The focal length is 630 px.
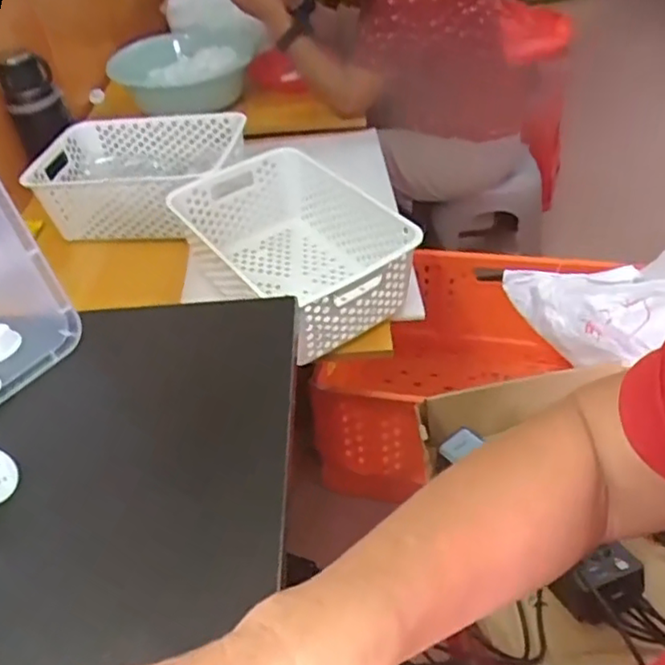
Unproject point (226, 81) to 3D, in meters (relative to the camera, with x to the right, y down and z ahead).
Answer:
(-0.216, -0.514, 1.292)

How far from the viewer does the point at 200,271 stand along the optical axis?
35.02 inches

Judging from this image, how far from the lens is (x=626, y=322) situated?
825 mm

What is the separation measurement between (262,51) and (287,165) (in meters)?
0.708

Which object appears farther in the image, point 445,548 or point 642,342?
point 642,342

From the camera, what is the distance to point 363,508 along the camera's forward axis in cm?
122.7

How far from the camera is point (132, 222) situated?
94.9 cm

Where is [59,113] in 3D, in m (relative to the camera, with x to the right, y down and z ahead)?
(-0.468, -0.374, 1.079)

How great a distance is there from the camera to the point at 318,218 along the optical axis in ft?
3.119

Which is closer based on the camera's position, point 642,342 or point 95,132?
point 642,342

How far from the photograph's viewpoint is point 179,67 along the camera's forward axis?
4.292ft

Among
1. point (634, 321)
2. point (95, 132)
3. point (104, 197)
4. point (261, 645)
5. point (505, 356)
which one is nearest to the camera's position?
point (261, 645)

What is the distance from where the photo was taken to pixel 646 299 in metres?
0.822

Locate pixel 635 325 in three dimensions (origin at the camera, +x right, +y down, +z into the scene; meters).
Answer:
(0.393, -0.009, 0.818)

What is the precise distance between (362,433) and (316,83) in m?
0.739

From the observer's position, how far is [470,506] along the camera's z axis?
0.270m

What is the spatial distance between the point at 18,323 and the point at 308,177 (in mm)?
552

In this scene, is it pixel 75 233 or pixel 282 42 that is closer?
pixel 75 233

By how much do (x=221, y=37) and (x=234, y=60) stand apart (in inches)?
12.59

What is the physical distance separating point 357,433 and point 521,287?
0.366 meters

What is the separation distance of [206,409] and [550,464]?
0.307 m

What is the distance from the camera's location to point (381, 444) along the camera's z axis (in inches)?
42.52

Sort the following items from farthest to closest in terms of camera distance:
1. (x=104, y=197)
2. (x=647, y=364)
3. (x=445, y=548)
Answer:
(x=104, y=197) > (x=647, y=364) > (x=445, y=548)
